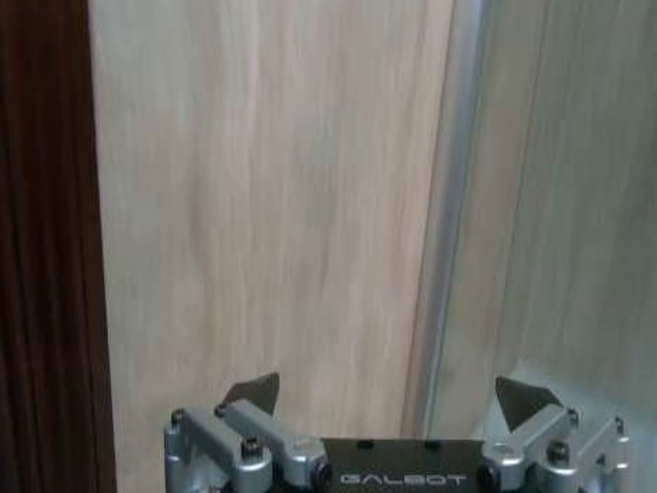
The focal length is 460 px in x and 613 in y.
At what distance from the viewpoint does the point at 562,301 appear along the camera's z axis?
0.605m

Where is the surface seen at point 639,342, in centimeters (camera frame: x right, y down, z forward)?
(39.4, 9.1, 55.1)

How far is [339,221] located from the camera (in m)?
0.511

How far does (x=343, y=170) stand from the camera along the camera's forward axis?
49.7 cm

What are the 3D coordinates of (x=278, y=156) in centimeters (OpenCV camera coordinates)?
(-4.4, -6.1, 42.1)

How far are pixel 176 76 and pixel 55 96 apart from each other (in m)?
0.084

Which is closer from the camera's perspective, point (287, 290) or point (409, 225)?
point (287, 290)

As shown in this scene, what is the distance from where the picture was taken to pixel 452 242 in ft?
2.207

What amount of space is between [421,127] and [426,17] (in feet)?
0.342

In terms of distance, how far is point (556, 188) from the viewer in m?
0.588

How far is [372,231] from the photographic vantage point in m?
0.569

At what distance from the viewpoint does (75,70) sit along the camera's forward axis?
0.268 meters

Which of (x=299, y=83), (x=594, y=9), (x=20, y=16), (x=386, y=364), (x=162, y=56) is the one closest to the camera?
(x=20, y=16)

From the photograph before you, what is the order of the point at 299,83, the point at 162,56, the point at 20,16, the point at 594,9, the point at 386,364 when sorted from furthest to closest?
the point at 386,364 > the point at 594,9 > the point at 299,83 > the point at 162,56 > the point at 20,16

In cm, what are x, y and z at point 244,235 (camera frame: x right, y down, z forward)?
(-7.3, -0.8, 41.5)

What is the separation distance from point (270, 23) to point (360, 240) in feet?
0.766

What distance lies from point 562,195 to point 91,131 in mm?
543

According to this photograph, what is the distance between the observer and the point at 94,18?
0.285 meters

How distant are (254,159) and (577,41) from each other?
0.426 metres

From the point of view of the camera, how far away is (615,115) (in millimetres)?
534

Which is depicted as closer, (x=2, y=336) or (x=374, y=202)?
(x=2, y=336)

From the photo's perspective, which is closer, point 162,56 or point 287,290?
point 162,56

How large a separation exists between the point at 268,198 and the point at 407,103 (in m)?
0.228
